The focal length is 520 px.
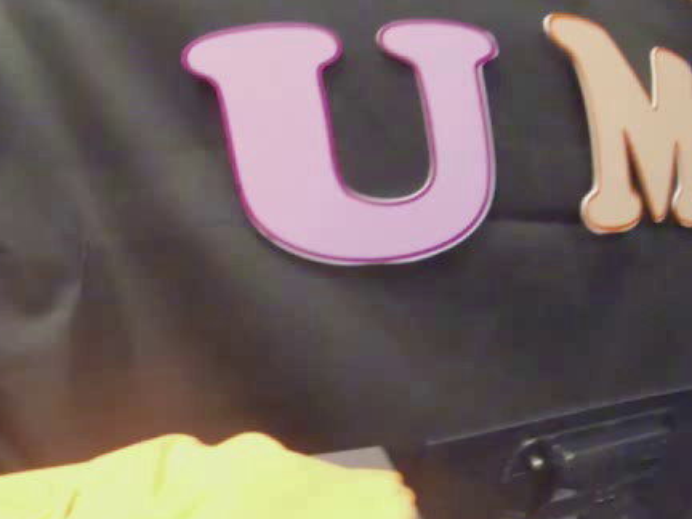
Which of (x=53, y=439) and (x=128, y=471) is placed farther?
(x=53, y=439)

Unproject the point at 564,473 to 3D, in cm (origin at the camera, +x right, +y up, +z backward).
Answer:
(22.3, -19.9, -43.0)

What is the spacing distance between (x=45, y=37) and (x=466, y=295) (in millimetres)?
556

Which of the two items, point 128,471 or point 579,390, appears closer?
point 128,471

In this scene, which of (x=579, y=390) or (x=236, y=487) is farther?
(x=579, y=390)

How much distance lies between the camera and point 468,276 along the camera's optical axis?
61.7 cm

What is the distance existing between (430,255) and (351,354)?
0.515 ft

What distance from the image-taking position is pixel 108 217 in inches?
19.46

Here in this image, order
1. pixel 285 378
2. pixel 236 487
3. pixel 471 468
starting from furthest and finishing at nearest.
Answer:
pixel 285 378, pixel 471 468, pixel 236 487

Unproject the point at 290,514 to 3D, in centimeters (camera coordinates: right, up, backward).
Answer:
(-2.0, -14.0, -22.8)

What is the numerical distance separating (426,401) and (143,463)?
0.41 m

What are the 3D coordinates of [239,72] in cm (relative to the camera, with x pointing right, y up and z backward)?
(-8.7, 22.1, -50.3)

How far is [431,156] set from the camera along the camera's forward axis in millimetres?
565

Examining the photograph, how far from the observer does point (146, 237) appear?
0.51 metres

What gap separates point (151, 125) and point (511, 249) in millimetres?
429

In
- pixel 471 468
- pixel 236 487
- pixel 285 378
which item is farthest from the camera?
pixel 285 378

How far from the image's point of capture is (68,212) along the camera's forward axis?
0.48 metres

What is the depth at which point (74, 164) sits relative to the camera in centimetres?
47.5

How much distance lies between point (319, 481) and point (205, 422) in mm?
341

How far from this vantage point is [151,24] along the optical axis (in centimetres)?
47.6

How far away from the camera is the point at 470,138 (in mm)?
566

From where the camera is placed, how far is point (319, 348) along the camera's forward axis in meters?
0.58

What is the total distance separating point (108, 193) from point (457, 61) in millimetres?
418
